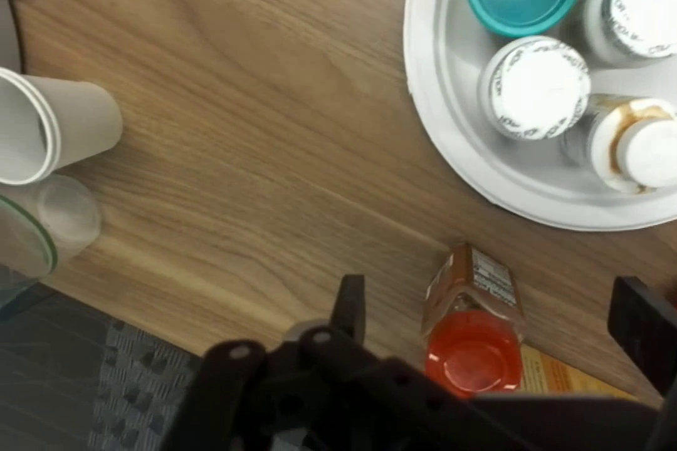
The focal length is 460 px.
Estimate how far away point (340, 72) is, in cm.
27.4
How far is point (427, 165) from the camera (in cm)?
28.4
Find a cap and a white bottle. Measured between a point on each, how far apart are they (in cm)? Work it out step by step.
Cap: at (658, 146), depth ≈ 17.5 cm
White bottle: at (633, 139), depth ≈ 17.6 cm
Offset in the image plane ≈ 0.9 cm
Depth offset = 17.6 - 17.5 = 0.1 cm
Distance = sqrt(offset in the image plane^2 + depth offset^2) = sqrt(0.9^2 + 0.1^2) = 0.9 cm
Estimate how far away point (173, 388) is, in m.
0.497
